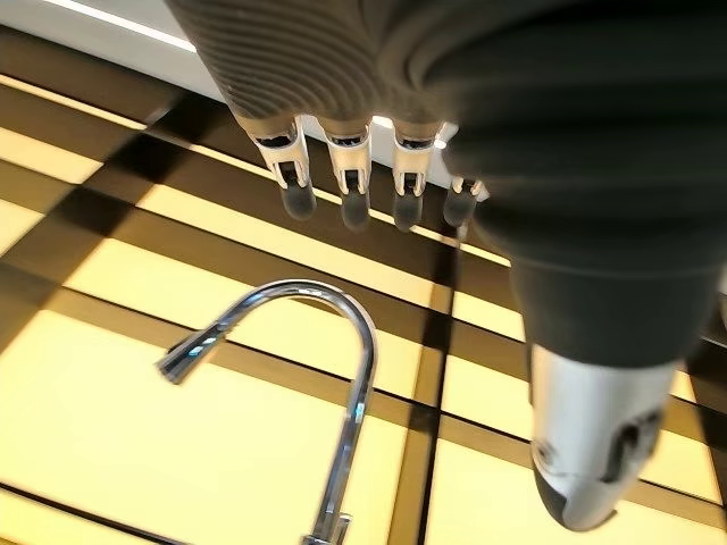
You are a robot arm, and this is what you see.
> Camera-to-pixel (708, 66) range? (in cm) Digits only.
4.7
> Camera-to-pixel (280, 167) range? (in cm) Digits only.
15.8
> Camera-to-pixel (621, 400) range? (in cm) Digits only.
8.7
> Camera-to-pixel (609, 441) range? (in cm) Digits only.
9.2
> Camera-to-pixel (278, 119) range? (in cm) Digits only.
11.4
> Camera-to-pixel (393, 63) range? (in cm) Digits only.
6.8
> Find the depth of pixel (638, 417). (in cm) Digits only.
8.8
